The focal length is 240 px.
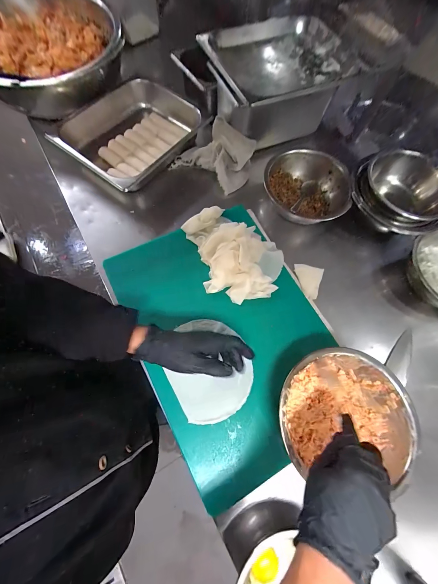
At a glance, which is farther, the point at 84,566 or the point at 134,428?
the point at 134,428

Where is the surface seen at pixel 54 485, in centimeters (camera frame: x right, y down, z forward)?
(-16.7, 19.6, 24.0)

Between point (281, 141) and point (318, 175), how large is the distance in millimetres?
149

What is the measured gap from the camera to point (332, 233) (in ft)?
2.03

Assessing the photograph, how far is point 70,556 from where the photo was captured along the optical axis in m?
0.26

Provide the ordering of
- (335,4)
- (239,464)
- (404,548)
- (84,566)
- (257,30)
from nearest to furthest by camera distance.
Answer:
1. (84,566)
2. (239,464)
3. (404,548)
4. (257,30)
5. (335,4)

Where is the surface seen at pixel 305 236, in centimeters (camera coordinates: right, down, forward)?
(23.5, -15.2, 64.2)

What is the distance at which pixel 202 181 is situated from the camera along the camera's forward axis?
2.081 ft

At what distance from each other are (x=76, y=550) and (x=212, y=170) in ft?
2.36

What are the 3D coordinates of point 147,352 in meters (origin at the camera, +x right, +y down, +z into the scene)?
(-0.099, 0.083, 0.326)

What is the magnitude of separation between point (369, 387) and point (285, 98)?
599 millimetres

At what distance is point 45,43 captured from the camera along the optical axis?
0.66 meters

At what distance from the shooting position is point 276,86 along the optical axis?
543mm

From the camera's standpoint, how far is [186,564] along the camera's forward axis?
3.144 feet

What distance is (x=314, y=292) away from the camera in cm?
51.2

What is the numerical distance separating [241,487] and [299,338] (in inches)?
10.66

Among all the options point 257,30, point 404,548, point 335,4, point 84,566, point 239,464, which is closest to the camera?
point 84,566

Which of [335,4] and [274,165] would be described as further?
[335,4]

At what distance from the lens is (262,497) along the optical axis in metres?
0.41

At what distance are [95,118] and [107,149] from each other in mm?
141

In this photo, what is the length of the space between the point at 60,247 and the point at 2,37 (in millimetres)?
1047

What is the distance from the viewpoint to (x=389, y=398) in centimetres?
39.7
